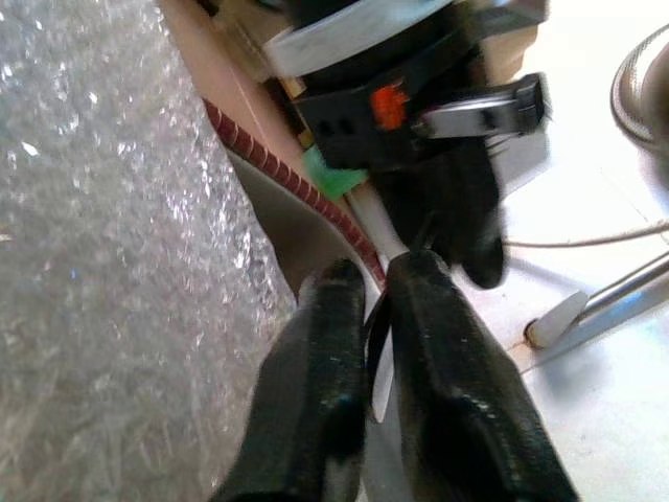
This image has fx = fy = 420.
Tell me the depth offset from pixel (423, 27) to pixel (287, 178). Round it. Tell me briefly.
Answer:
Pixel (287, 178) is 25 cm farther back.
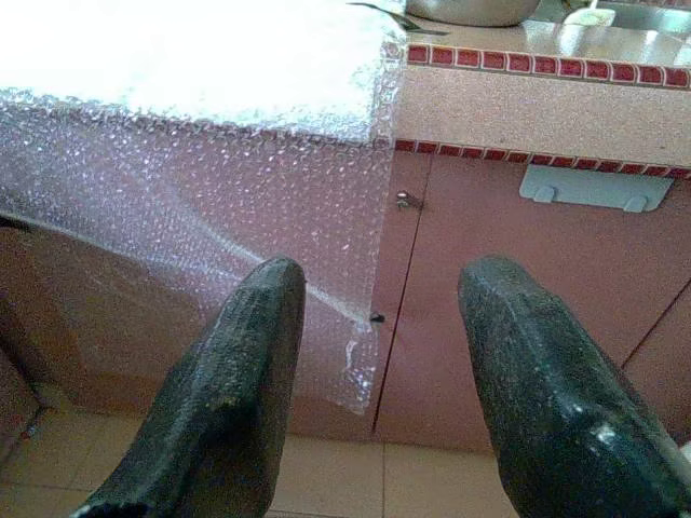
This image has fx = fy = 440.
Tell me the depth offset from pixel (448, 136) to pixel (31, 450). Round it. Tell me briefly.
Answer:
Pixel (31, 450) is 45 cm farther back.
